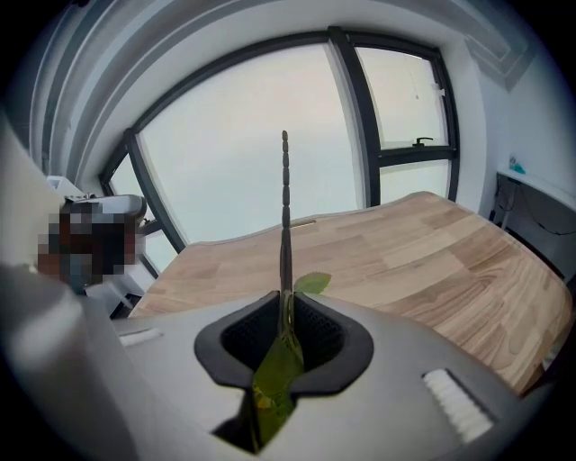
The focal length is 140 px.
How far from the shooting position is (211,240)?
1.103 meters

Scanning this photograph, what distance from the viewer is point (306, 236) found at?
482 millimetres

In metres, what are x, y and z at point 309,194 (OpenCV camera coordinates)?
(0.133, -0.216, 0.900)

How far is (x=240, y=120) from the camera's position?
68.4cm

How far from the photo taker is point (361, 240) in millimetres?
379

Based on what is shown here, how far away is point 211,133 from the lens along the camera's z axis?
716mm

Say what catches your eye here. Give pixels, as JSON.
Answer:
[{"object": "stem", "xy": [285, 207]}]

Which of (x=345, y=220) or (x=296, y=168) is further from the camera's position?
(x=296, y=168)

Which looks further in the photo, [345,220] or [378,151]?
[378,151]

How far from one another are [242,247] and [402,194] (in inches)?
44.77

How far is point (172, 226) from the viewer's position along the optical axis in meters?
1.059

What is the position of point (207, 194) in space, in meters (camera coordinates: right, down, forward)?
(-0.609, -0.231, 0.912)

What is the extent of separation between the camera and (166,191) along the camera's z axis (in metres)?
0.905

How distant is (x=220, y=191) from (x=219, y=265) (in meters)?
0.632

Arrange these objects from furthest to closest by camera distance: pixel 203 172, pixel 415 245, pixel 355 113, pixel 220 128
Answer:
pixel 203 172
pixel 220 128
pixel 355 113
pixel 415 245

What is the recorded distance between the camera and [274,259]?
1.370ft

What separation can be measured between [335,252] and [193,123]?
3.716 feet

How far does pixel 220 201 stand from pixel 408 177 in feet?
4.597
